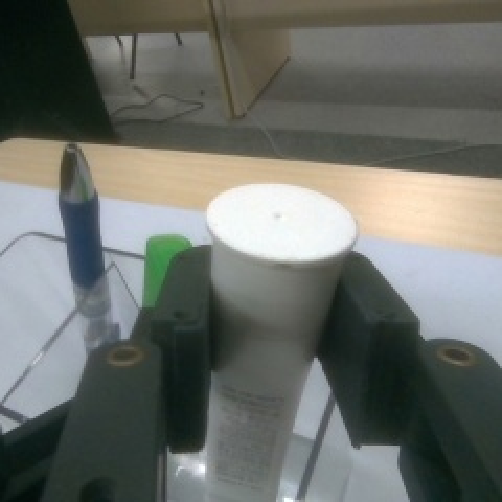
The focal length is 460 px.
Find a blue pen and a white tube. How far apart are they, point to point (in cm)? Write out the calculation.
Blue pen: at (80, 201), depth ≈ 12.9 cm
White tube: at (285, 264), depth ≈ 7.3 cm
Gap in the image plane ≈ 5.3 cm
Depth gap = 12.9 - 7.3 = 5.6 cm
Total distance = √(gap in the image plane² + depth gap²) = √(5.3² + 5.6²) = 7.7 cm
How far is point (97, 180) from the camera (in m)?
0.425
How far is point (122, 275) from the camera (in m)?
0.160
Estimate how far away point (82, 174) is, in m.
0.127
